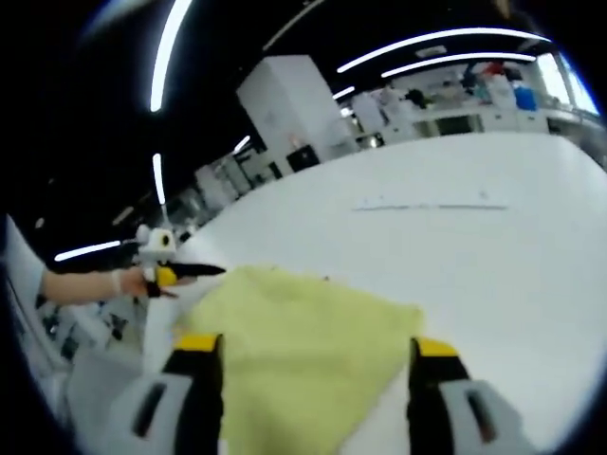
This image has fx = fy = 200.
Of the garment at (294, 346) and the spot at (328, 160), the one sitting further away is the spot at (328, 160).
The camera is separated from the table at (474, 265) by 0.155 m.
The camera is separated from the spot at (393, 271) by 0.213 m.
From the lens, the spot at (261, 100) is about 2.383 m away.
